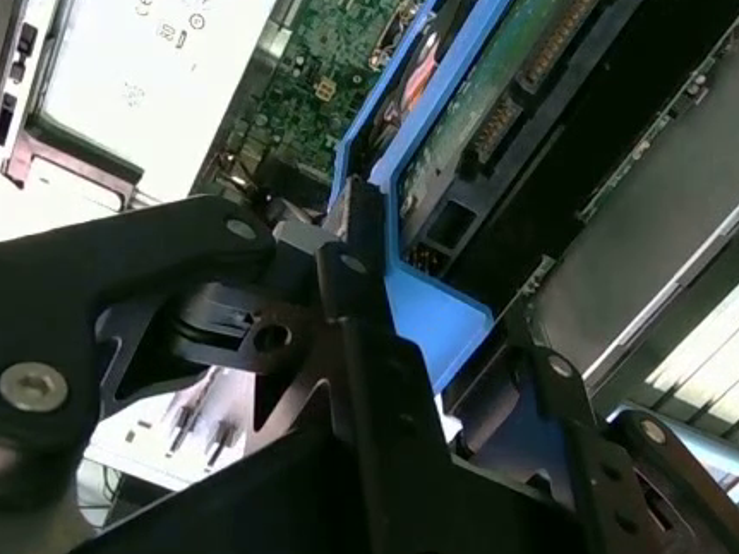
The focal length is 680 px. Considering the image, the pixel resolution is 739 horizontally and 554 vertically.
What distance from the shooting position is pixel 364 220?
0.447ft

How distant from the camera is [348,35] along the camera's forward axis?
16.93 inches

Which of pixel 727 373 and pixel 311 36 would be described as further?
pixel 727 373

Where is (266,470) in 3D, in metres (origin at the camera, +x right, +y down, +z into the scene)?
(-0.011, 0.021, 0.074)

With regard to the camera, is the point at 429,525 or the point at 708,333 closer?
the point at 429,525

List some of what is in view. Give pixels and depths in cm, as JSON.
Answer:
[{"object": "green circuit board", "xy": [544, 30], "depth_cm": 11.6}]

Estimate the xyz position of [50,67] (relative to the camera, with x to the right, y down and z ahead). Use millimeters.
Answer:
(-142, -93, 303)

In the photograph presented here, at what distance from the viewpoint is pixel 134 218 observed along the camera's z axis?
98mm

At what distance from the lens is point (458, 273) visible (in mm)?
132

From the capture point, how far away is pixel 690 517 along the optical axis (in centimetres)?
10.1

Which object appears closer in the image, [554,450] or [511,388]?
[554,450]

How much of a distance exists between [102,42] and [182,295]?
0.24 metres

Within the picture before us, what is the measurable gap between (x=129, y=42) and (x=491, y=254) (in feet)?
0.77

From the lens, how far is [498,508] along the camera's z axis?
8.4 centimetres

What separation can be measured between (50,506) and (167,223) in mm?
45

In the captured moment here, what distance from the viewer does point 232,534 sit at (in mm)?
66

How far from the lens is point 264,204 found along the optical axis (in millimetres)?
398
